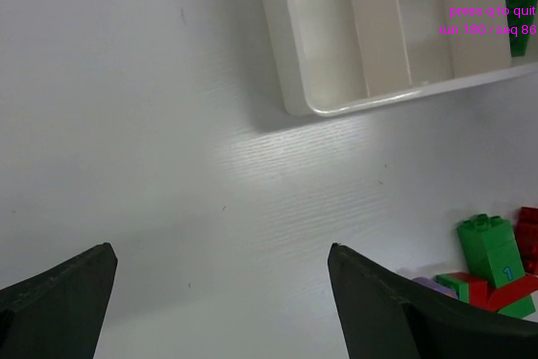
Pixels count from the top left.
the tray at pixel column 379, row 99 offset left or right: Right: 10 cm
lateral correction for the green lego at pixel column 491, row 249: Right
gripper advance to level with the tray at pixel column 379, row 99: 13 cm
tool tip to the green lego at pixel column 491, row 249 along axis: 11 cm
